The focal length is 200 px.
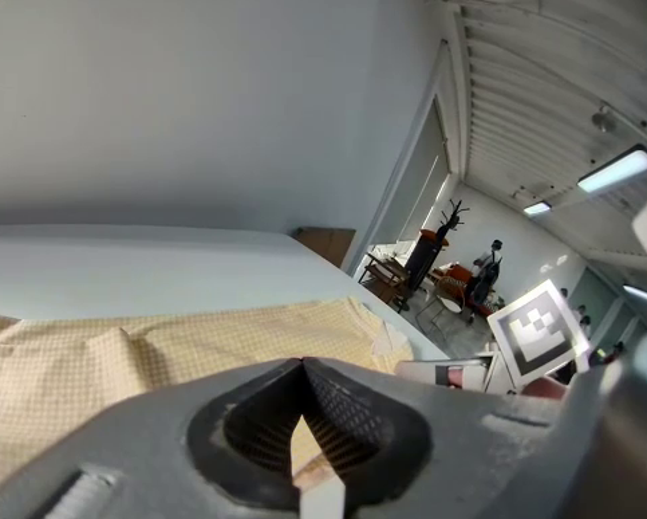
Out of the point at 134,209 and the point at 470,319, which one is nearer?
the point at 134,209

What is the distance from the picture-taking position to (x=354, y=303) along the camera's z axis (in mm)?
360

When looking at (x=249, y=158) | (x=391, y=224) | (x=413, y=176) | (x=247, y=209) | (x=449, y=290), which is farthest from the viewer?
(x=449, y=290)

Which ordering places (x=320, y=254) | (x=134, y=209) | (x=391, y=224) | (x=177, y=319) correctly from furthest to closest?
1. (x=391, y=224)
2. (x=320, y=254)
3. (x=134, y=209)
4. (x=177, y=319)

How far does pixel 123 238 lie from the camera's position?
269mm

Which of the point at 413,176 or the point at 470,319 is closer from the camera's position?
the point at 413,176

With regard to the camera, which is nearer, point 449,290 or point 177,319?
point 177,319

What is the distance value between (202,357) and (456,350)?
354.4 centimetres

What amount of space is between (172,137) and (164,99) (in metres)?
0.09

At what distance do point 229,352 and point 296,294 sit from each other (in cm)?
16.9

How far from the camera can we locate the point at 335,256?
1.31 meters

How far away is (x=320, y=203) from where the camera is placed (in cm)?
94.9

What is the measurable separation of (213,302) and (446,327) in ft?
12.88

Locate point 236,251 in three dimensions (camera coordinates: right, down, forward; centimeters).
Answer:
(-18.3, -1.7, 40.1)

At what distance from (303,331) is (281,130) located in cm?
62.1

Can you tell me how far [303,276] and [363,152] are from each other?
88.1 centimetres

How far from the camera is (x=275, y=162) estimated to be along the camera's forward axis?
0.64 meters

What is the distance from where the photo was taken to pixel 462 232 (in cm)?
463.2

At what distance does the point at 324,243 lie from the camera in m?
1.12

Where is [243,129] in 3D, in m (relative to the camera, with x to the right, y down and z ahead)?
(-0.221, -0.373, 0.490)

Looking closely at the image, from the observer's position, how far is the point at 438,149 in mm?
2660

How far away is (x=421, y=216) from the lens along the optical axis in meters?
3.79

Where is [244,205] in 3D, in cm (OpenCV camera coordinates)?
(-26.1, -18.1, 63.0)
